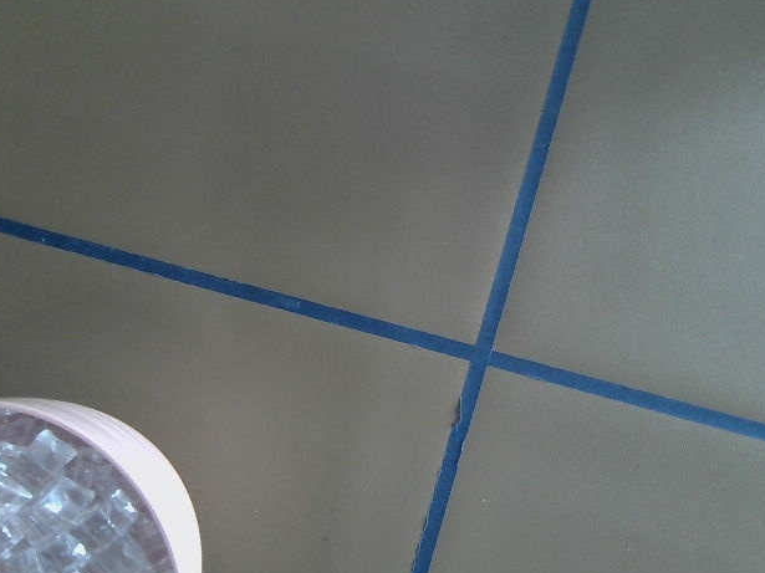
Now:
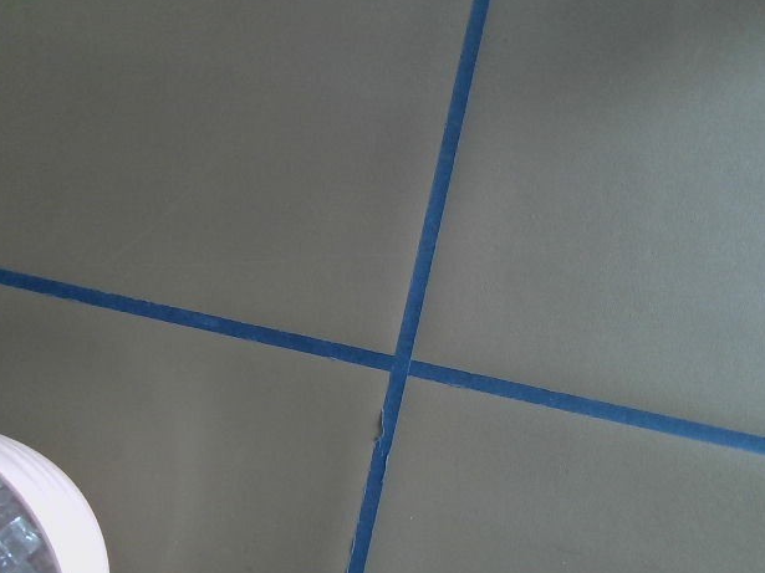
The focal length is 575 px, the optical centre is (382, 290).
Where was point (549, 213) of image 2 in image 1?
[643, 209]
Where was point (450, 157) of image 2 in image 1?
[545, 145]
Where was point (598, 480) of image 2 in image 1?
[669, 475]
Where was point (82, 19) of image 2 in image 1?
out of view
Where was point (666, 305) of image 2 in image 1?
[753, 309]
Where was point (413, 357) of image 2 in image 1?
[494, 348]
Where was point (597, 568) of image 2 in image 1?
[660, 557]
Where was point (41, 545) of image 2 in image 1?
[141, 516]
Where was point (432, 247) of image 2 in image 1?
[519, 239]
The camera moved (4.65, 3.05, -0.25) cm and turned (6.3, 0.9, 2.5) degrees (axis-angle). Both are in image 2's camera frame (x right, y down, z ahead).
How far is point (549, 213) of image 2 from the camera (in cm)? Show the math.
Same point in image 1: (643, 209)
Lens distortion: small
With the camera's turn undone = (643, 209) rotated by (-6.3, -0.9, -2.5) degrees = (627, 262)
Parallax in x = 627 − 549 = 78 px
Pixels from centre = 627 − 382 = 245 px
Depth = (focal length × move right − pixels from centre × move ahead) / parallax = (575 × 4.65 − 245 × (-0.25)) / 78 = (2673.75 − (-61.25)) / 78 = 2735 / 78 = 35.1 cm
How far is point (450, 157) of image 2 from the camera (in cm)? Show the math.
Same point in image 1: (545, 145)
Lens distortion: small
With the camera's turn undone = (545, 145) rotated by (-6.3, -0.9, -2.5) degrees = (527, 205)
Parallax in x = 527 − 450 = 77 px
Pixels from centre = 527 − 382 = 145 px
Depth = (focal length × move right − pixels from centre × move ahead) / parallax = (575 × 4.65 − 145 × (-0.25)) / 77 = (2673.75 − (-36.25)) / 77 = 2710 / 77 = 35.2 cm
